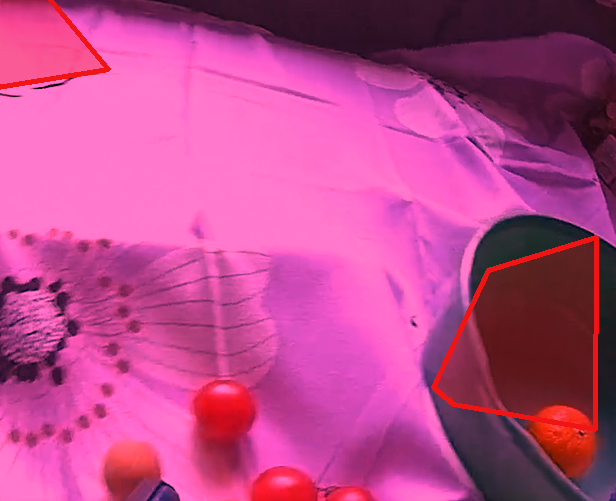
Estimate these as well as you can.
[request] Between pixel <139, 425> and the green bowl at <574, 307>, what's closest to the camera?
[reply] pixel <139, 425>
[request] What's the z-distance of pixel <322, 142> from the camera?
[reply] about 15.9 inches
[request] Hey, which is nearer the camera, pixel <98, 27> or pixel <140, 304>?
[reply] pixel <140, 304>
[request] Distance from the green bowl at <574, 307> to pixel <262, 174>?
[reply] about 9.1 inches
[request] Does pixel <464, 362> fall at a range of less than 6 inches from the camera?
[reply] no
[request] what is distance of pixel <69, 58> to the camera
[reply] about 14.8 inches
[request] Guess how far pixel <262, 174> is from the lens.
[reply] about 13.9 inches
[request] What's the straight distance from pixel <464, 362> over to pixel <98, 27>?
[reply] about 16.3 inches
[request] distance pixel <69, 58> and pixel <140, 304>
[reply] about 10.0 inches
